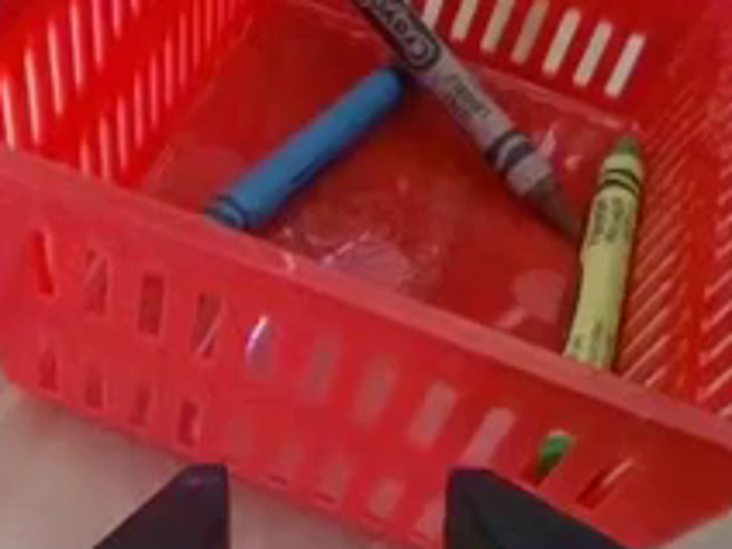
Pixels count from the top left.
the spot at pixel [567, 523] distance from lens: 93 mm.
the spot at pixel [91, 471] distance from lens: 157 mm.
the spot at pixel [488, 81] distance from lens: 246 mm.
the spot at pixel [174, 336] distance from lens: 133 mm.
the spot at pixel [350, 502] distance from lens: 153 mm.
